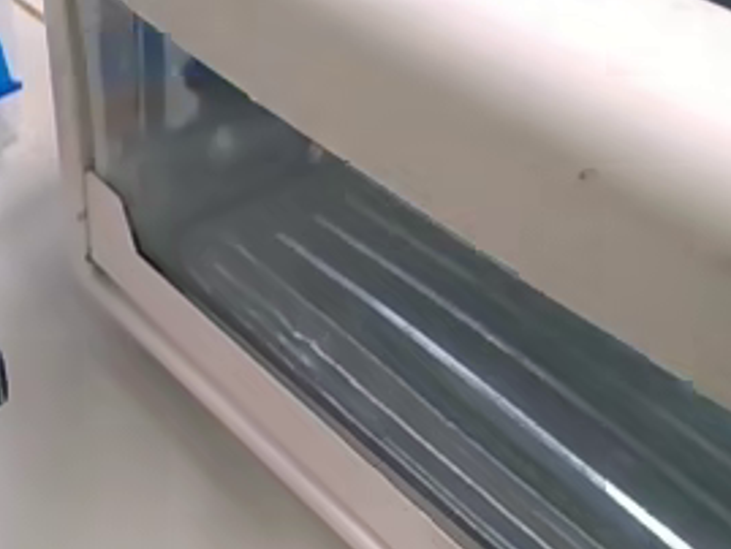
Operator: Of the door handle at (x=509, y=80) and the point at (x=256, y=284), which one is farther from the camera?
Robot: The more distant is the point at (x=256, y=284).
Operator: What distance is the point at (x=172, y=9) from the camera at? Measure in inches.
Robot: The point at (x=172, y=9) sits about 5.4 inches away.
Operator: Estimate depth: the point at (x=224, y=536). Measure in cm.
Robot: 24.1 centimetres from the camera.
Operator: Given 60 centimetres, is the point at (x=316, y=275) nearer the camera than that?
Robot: Yes
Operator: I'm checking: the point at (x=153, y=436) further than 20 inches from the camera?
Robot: No
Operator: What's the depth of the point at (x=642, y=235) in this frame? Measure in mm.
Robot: It's about 90 millimetres away.
